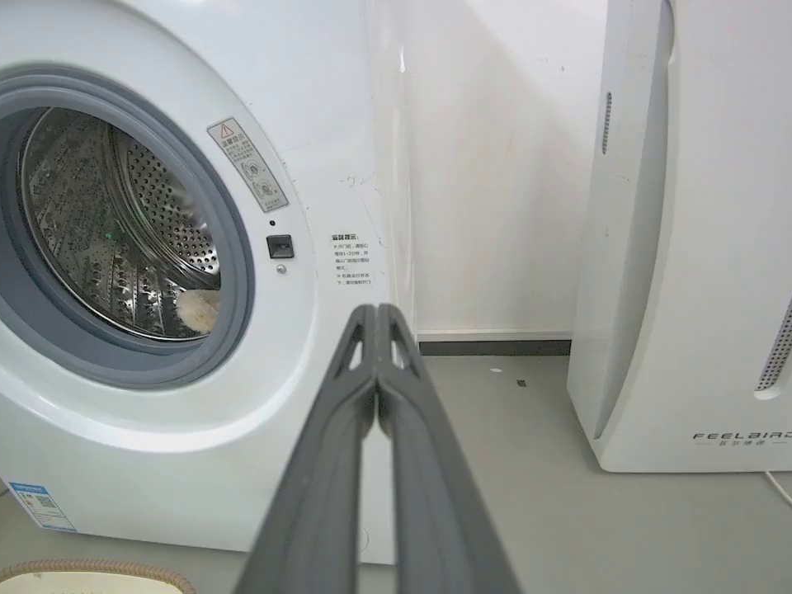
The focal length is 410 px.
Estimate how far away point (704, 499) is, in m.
0.599
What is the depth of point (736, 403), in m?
0.547
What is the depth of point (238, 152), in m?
0.336
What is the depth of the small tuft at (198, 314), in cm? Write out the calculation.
True size ≈ 6.0 cm
Endpoints: (198, 289), (198, 332)
Size in pixels = 332 − 289 = 43 px
Depth = focal length × true size ÷ size in pixels = 410 × 6.0 ÷ 43 = 57.2 cm
